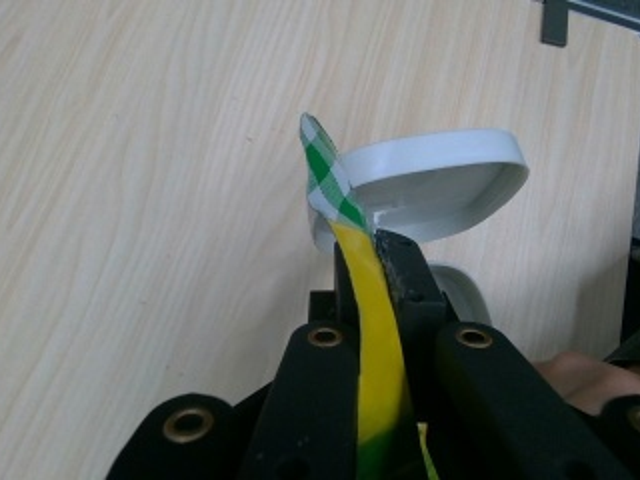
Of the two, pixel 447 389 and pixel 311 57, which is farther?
pixel 311 57

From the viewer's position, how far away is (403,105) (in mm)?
330

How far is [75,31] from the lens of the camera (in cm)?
33.5

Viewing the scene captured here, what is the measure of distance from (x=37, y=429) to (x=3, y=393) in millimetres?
31

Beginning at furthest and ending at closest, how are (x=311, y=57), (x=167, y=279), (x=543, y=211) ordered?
1. (x=311, y=57)
2. (x=543, y=211)
3. (x=167, y=279)

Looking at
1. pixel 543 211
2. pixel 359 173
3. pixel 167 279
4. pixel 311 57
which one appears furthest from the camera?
pixel 311 57

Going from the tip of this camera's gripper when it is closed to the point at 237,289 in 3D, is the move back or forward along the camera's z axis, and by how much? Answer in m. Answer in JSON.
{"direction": "forward", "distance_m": 0.178}

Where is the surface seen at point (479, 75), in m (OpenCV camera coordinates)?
(0.126, -0.131, 0.340)

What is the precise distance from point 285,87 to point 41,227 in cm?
19.6

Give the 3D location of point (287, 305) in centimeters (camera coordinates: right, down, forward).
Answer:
(-2.2, 4.3, 28.9)

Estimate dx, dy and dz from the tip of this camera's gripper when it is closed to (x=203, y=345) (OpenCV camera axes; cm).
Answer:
(-8.8, 6.0, 16.8)

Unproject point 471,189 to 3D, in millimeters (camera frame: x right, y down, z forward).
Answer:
(59, -20, 166)

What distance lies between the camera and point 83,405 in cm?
27.0

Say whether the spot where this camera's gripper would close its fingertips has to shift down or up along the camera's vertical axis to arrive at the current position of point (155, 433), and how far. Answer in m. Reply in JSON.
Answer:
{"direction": "down", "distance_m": 0.017}

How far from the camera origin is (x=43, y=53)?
0.330 meters

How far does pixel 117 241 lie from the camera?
29.6 cm

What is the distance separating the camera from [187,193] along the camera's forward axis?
306mm

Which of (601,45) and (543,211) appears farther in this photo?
(601,45)

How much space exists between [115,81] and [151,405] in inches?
9.14

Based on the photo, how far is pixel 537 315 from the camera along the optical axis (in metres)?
0.294

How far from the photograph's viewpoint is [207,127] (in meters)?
0.319

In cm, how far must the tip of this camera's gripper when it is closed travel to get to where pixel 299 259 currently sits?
18.6

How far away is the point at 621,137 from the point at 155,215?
0.357 metres

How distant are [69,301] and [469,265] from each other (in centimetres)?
26.8

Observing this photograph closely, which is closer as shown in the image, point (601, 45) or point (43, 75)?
point (43, 75)

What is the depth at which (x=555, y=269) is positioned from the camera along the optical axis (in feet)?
0.993

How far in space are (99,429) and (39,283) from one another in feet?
0.334
